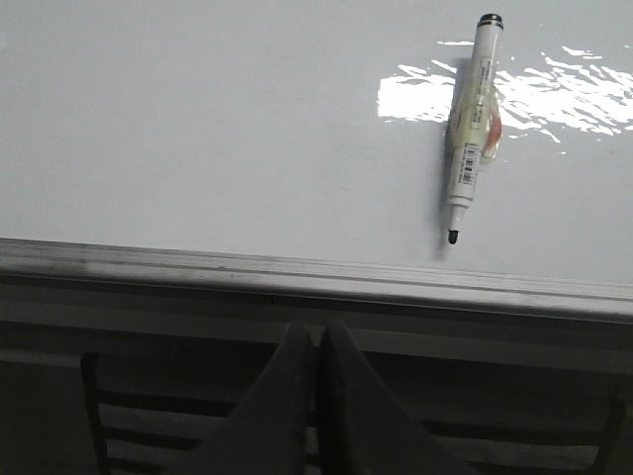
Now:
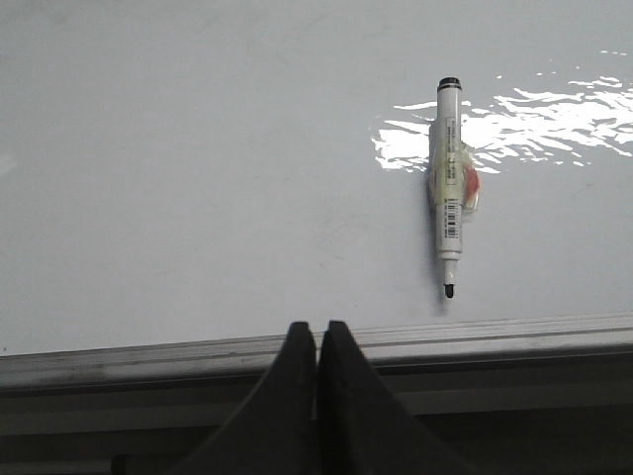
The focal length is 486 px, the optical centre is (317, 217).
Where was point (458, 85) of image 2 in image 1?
[500, 23]
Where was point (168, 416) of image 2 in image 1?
[148, 320]
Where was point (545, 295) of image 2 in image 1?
[547, 256]
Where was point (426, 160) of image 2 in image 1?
[450, 102]
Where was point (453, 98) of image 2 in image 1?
[492, 37]
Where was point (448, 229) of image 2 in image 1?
[464, 174]
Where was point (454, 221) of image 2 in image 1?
[471, 167]
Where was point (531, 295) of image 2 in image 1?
[533, 254]
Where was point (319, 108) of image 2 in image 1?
[347, 29]
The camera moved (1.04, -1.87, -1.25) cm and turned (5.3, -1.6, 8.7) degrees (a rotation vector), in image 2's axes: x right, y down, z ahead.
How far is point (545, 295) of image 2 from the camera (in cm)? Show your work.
In image 1: (547, 256)
Lens distortion: small
Without the rotation = (547, 256) rotated by (-5.3, 1.6, -8.7) degrees = (573, 265)
Shift in y = 265 - 295 = -30 px
Pixels from centre = 265 - 217 = 48 px
Depth = (focal length * move down - pixels from centre * move ahead) / shift = (486 * (-1.87) - 48 * (-1.25)) / (-30) = (-908.82 - (-60)) / (-30) = -848.82 / (-30) = 28.3 cm
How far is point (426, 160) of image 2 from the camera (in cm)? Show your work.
In image 1: (450, 102)
Lens distortion: small
Without the rotation = (450, 102) rotated by (-5.3, 1.6, -8.7) degrees = (447, 128)
Shift in y = 128 - 160 = -32 px
Pixels from centre = 128 - 217 = -89 px
Depth = (focal length * move down - pixels from centre * move ahead) / shift = (486 * (-1.87) - (-89) * (-1.25)) / (-32) = (-908.82 - 111.25) / (-32) = -1020.07 / (-32) = 31.9 cm
